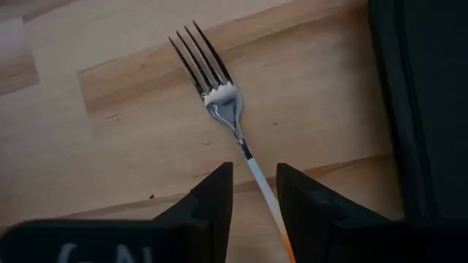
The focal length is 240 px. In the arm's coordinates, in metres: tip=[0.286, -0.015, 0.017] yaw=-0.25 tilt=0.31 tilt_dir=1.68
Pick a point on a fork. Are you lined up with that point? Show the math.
Fork: at (223, 101)
Spot straight below the gripper: (258, 163)
Error right in the picture ≈ -0.020 m
Error up in the picture ≈ 0.035 m
Picture right, in the arm's axes = (cos(yaw), sin(yaw)) = (cos(-0.25), sin(-0.25)) = (0.969, -0.247)
Picture up, in the arm's axes = (-sin(yaw), cos(yaw)) = (0.247, 0.969)
Move = error right × picture right + error up × picture up = -0.020 × (0.969, -0.247) + 0.035 × (0.247, 0.969) = (-0.011, 0.039) m
Target = tip + move = (0.286, -0.015) + (-0.011, 0.039) = (0.275, 0.024) m
Length of the move = √((-0.011)² + 0.039²) = 0.041 m
Lined up (within 0.02 m)? 0.041 ≥ 0.02, so no
